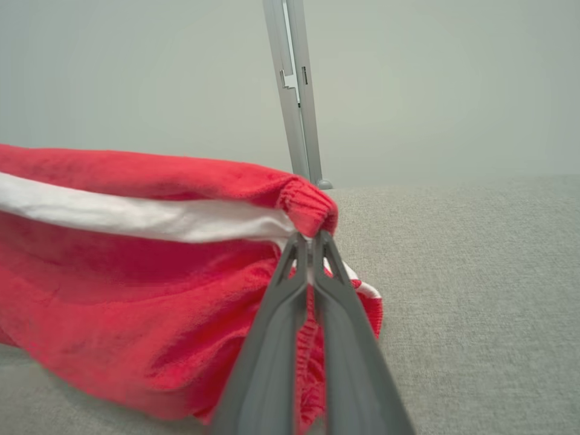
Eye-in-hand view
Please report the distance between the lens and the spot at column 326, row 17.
55.9cm
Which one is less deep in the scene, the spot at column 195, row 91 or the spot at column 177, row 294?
The spot at column 177, row 294
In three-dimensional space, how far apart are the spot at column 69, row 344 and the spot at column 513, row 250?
32.6cm
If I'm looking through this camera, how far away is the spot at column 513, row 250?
25.0cm
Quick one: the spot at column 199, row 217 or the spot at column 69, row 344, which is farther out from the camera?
The spot at column 69, row 344
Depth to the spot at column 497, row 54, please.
53.5cm
